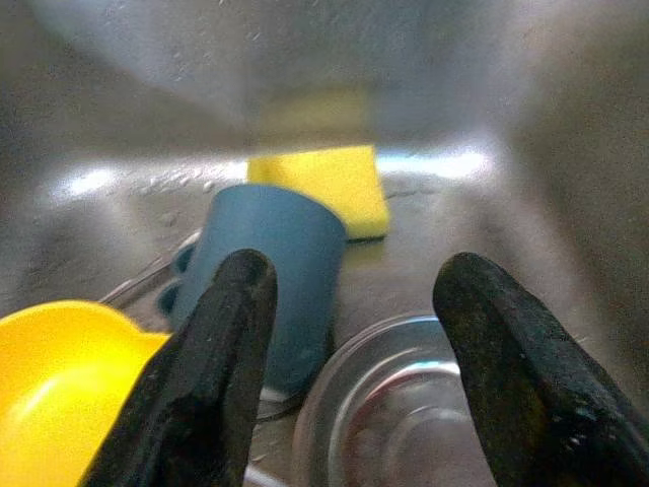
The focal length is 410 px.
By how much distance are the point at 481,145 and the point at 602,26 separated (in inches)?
3.76

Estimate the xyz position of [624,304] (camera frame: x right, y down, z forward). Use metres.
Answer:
(0.156, 0.034, 0.213)

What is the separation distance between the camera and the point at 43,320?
0.581 feet

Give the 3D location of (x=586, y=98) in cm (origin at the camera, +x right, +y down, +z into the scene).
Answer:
(14.6, -8.0, 22.9)

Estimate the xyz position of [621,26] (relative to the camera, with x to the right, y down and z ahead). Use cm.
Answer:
(14.8, -10.7, 20.5)

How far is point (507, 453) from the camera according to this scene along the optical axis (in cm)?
6.9

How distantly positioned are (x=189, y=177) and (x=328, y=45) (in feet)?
0.45

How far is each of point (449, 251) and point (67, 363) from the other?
0.733 ft

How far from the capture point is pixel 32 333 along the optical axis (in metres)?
0.18

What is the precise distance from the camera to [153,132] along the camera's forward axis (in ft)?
0.93

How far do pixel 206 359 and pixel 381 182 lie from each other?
24.9cm

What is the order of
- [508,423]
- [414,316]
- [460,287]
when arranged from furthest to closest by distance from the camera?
[414,316], [460,287], [508,423]

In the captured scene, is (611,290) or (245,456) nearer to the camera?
(245,456)

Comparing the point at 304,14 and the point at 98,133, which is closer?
the point at 304,14

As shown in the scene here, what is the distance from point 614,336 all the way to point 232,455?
0.22m

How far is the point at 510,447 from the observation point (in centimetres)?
6.8

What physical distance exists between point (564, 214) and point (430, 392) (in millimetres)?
141

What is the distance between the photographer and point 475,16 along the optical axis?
226mm

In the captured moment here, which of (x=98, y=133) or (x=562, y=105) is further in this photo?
(x=98, y=133)

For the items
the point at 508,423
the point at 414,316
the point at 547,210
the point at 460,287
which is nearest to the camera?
the point at 508,423

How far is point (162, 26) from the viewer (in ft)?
0.77

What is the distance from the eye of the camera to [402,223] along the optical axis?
0.28 metres

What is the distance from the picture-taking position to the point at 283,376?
185mm
